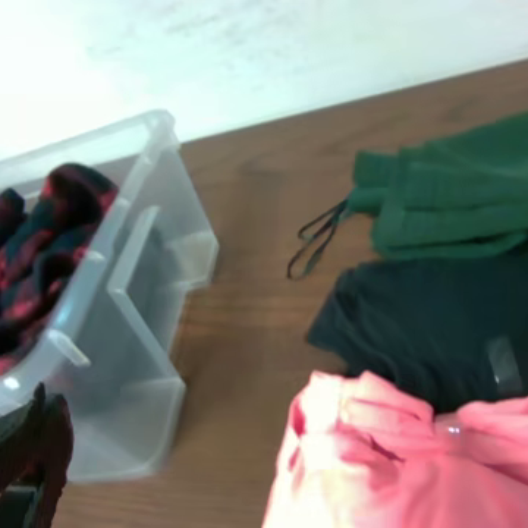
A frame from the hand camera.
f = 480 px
Nudging the green garment @ column 475, row 195 so it sits nearer the image's vertical centre line means moving it which way, left or right?
left

What sign is the pink garment @ column 382, row 467's horizontal offset from centre if rightward counts as positive, negative or positive?
positive

If you covered the left half of this photo with your hand, would most of the pink garment @ column 382, row 467 still be visible?
yes

Which side of the image, left or right, is nearer to the container @ column 97, row 360?
left

